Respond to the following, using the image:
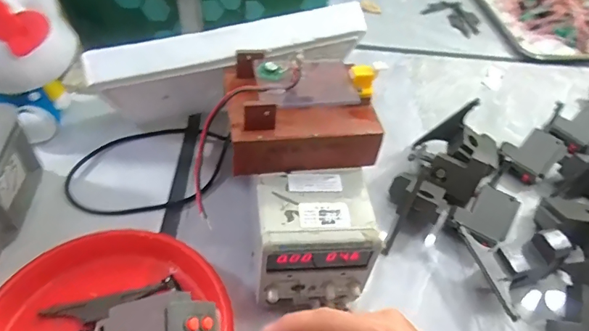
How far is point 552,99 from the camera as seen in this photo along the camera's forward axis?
0.914m

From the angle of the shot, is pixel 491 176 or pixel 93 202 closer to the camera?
pixel 93 202

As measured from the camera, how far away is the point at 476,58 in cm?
100.9

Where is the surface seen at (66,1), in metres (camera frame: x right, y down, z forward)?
(-0.377, -0.272, 0.743)

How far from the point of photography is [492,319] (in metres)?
0.578

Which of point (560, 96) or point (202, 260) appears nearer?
point (202, 260)

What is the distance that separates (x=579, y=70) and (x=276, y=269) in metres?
0.865

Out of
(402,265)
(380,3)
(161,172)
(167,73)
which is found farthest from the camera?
(380,3)

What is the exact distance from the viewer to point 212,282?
53.9 centimetres

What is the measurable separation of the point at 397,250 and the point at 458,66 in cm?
51.2

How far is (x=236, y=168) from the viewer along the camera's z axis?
1.625ft

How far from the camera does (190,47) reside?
0.562 meters

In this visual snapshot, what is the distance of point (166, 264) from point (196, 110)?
293 mm

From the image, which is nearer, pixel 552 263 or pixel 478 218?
pixel 552 263

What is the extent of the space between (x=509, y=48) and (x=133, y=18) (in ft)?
2.677

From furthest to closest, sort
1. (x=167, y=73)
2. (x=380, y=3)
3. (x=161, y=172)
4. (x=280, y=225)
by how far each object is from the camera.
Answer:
(x=380, y=3) > (x=161, y=172) > (x=167, y=73) > (x=280, y=225)

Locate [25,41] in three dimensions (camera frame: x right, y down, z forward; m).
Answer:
(-0.368, -0.170, 0.615)

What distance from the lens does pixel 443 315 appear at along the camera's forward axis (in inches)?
22.95

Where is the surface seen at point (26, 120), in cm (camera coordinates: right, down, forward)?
(-40.4, -6.8, 67.7)

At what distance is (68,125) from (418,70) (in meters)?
0.691

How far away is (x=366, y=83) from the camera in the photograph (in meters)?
0.512

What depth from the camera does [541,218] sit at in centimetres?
66.8

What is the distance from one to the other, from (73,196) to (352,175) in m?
0.404
